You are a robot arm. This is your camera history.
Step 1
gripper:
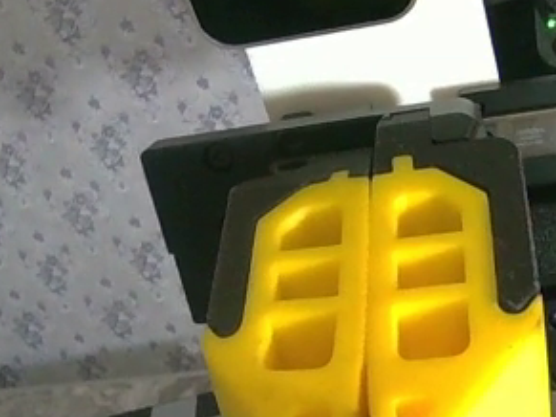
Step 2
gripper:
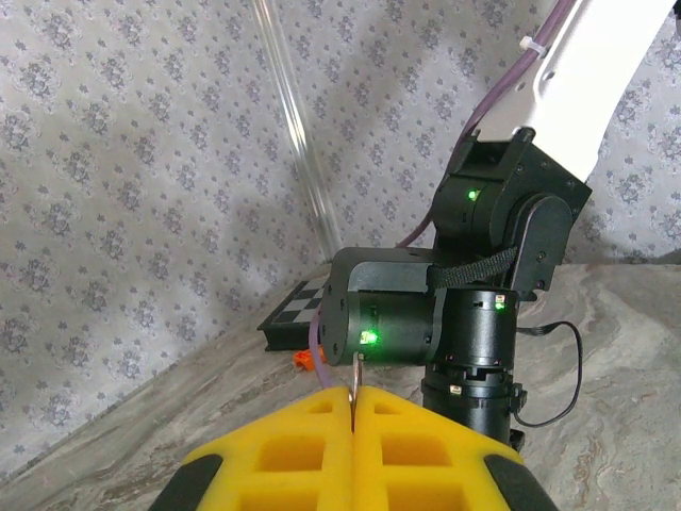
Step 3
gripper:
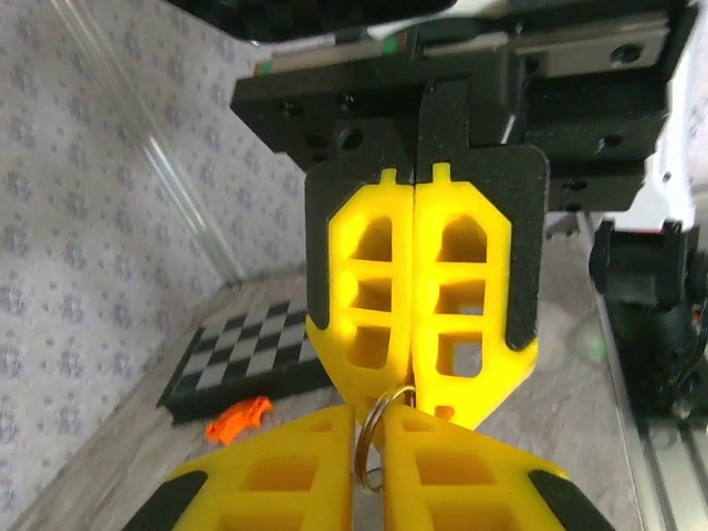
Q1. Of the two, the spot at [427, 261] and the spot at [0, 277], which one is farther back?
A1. the spot at [0, 277]

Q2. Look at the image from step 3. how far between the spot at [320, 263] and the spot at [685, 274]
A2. ~14.5 in

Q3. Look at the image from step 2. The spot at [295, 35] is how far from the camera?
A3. ~36.0 in

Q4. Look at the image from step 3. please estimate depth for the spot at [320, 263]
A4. ~4.0 in

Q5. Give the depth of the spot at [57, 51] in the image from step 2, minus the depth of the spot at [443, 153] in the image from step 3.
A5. 21.1 in

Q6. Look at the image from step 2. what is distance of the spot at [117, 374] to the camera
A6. ~26.8 in

